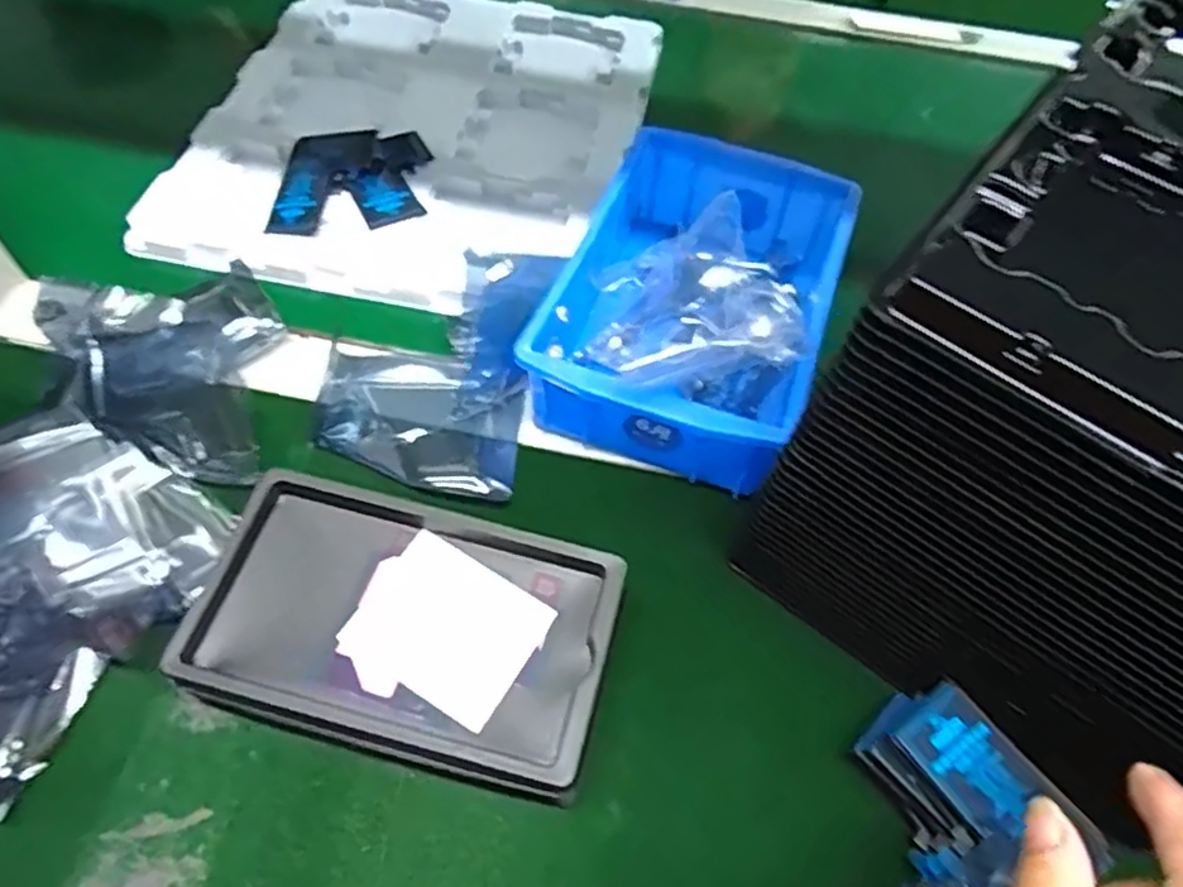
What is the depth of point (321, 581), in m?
0.297
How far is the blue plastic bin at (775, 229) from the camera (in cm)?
41.3
